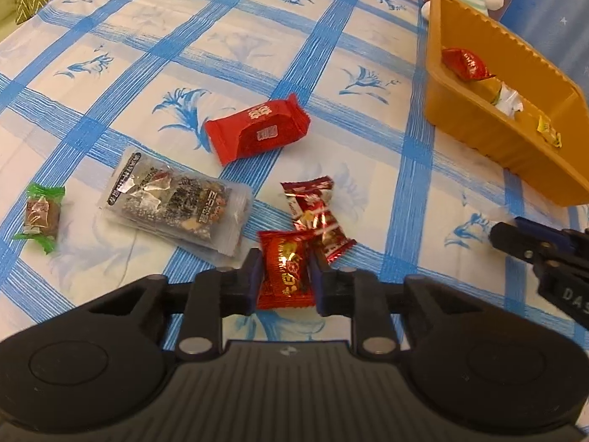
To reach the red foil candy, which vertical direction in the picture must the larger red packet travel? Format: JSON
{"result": "down"}

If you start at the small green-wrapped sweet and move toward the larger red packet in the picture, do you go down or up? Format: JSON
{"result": "up"}

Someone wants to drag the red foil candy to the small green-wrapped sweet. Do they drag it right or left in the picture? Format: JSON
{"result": "left"}

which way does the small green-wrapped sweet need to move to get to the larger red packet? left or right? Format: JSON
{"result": "right"}

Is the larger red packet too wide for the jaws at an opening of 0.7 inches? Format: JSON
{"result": true}

